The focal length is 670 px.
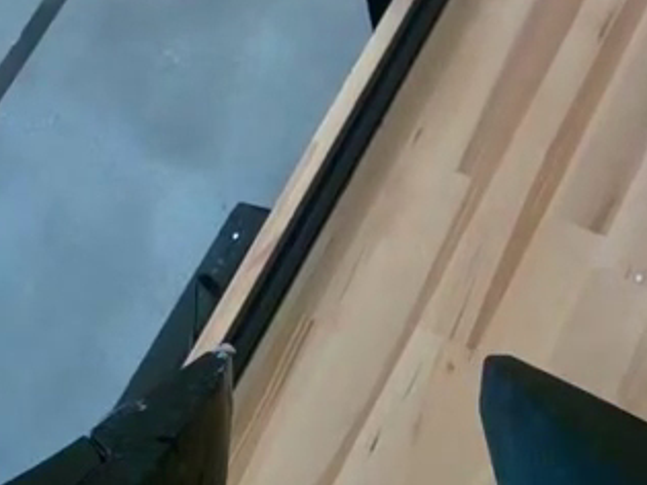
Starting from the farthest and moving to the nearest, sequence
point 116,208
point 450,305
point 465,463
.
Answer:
point 116,208 → point 450,305 → point 465,463

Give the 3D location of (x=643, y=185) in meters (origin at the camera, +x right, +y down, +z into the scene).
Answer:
(0.223, -0.039, 0.474)

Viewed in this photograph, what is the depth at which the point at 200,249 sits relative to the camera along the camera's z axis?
4.958 ft

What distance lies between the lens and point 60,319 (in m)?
1.524

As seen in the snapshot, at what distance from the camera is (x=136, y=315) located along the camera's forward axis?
148.7cm

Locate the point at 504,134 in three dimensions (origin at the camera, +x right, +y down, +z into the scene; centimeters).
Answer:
(13.4, -8.0, 50.7)

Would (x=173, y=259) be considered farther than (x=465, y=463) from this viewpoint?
Yes

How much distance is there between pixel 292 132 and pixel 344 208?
3.551 ft

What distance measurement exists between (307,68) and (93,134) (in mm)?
569

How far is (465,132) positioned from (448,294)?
0.420 feet

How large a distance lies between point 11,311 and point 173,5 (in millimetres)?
897

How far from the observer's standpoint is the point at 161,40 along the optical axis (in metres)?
1.751

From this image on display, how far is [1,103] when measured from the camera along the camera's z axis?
1796 mm

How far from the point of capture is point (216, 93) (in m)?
1.651

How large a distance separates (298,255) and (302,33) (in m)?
1.269

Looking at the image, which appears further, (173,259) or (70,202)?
(70,202)

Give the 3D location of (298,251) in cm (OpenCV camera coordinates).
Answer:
(-1.9, 0.7, 50.0)

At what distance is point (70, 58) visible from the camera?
1.796m

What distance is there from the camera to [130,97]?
1.708m

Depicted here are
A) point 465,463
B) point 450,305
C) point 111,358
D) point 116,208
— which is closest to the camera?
point 465,463

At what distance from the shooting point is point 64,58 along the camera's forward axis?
1802 millimetres

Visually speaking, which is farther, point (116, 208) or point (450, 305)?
point (116, 208)
